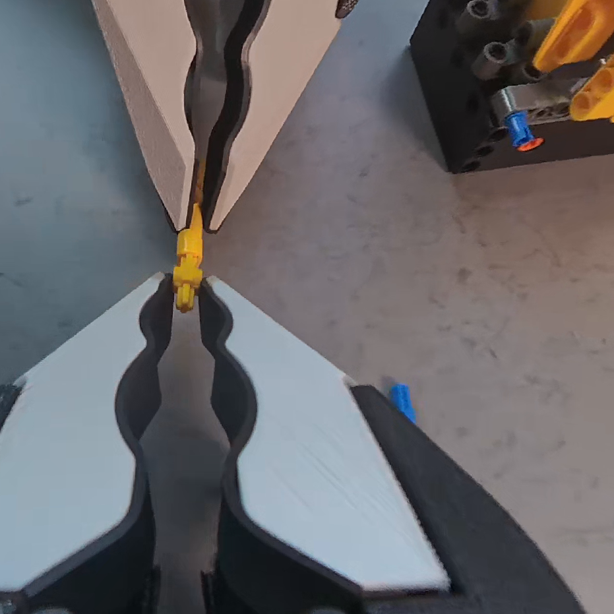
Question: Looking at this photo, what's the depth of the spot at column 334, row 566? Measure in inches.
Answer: 2.6

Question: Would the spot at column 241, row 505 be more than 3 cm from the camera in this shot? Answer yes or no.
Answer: yes

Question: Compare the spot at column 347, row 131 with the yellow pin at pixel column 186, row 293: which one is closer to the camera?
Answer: yellow pin at pixel column 186, row 293

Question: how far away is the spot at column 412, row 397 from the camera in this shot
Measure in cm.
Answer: 16.7

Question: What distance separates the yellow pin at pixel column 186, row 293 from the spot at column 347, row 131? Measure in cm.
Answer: 9.0

